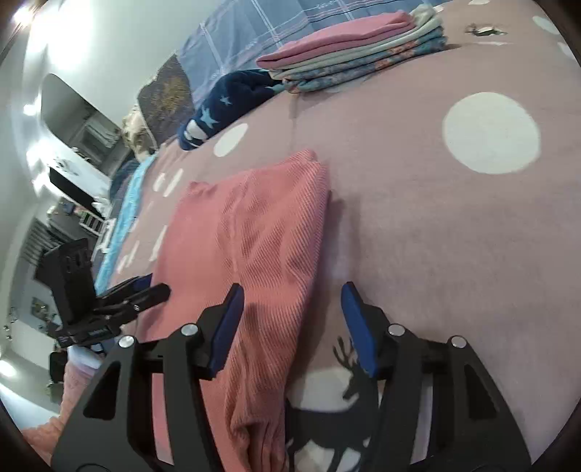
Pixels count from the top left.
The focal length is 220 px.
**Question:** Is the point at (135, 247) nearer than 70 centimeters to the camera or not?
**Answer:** Yes

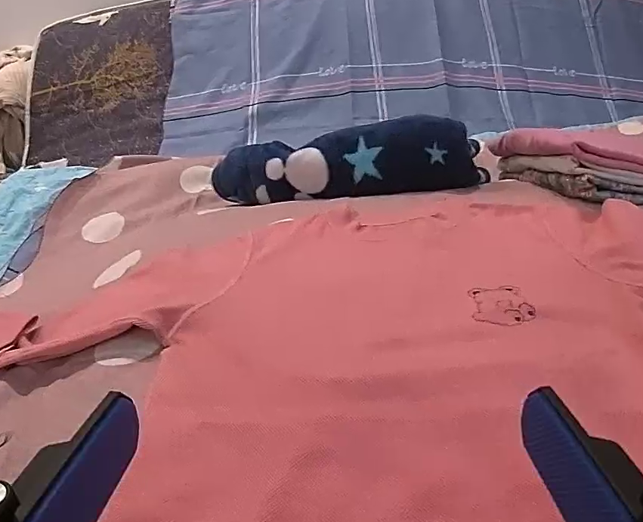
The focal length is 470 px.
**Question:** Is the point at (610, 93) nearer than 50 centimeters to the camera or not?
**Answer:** No

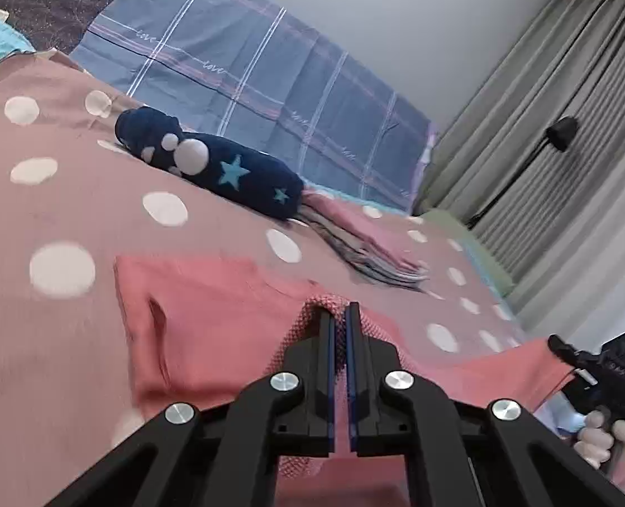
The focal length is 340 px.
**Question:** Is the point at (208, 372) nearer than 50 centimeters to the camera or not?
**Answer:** Yes

